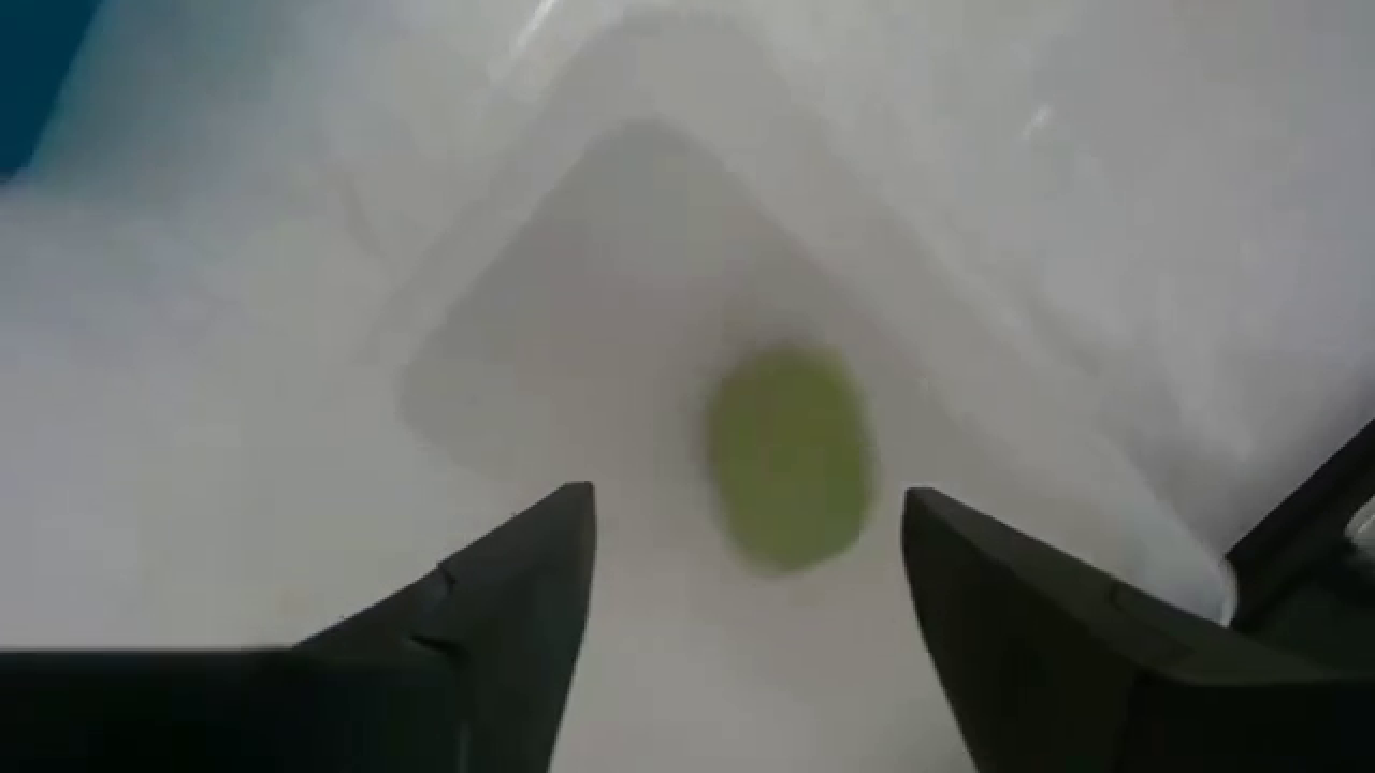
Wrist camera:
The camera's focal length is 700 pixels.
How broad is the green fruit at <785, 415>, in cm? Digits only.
4.7
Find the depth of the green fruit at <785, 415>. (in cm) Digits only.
20.4
